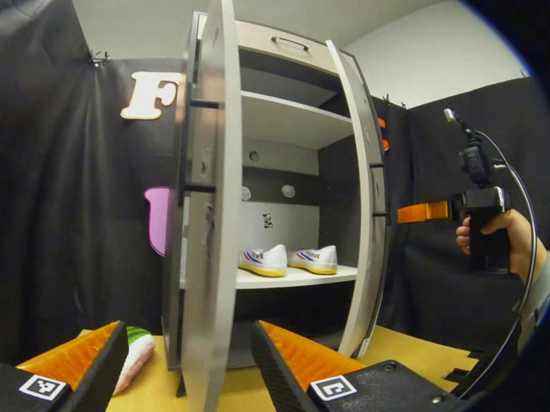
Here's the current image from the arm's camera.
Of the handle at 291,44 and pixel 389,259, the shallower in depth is the handle at 291,44.
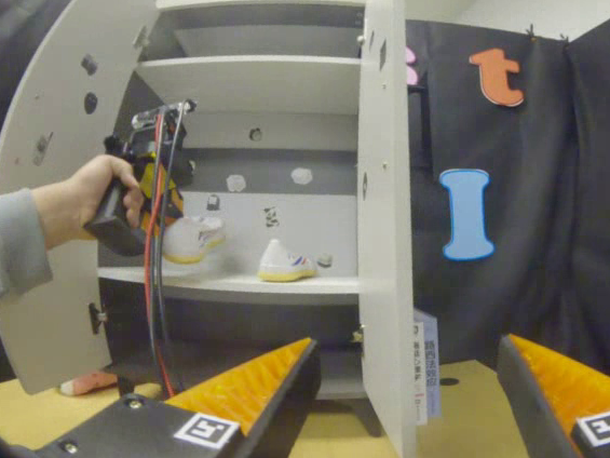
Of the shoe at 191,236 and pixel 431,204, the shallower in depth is the shoe at 191,236.
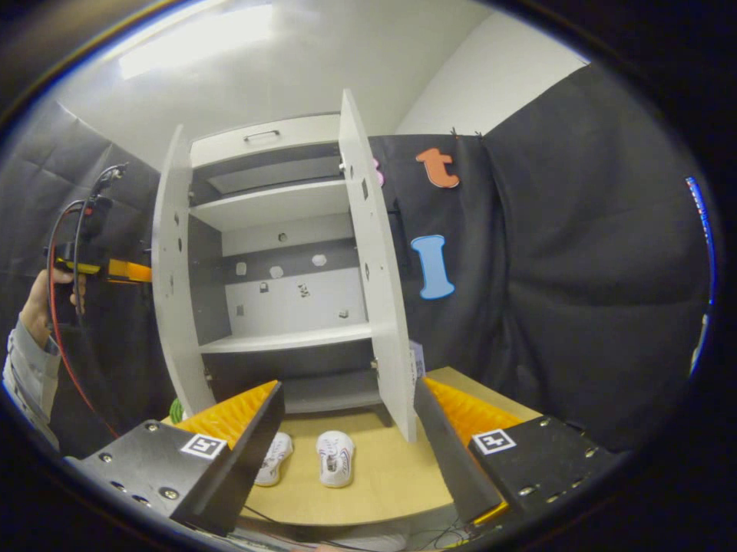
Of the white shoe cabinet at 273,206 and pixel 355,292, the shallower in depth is the white shoe cabinet at 273,206.
